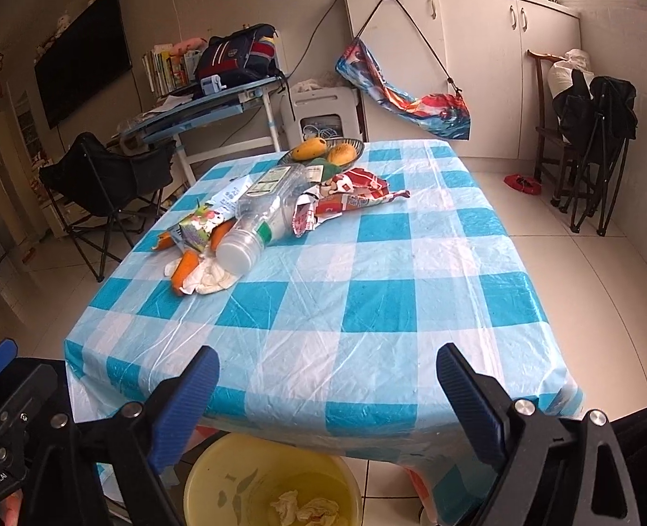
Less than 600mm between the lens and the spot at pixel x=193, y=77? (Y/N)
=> N.
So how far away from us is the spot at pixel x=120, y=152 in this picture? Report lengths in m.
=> About 1.302m.
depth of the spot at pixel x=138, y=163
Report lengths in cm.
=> About 92.5cm.
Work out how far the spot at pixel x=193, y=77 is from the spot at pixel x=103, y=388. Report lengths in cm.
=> About 158.8cm.
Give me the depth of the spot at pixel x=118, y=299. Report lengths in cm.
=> About 28.4cm.
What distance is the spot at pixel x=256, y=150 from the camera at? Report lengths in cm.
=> About 150.6cm.
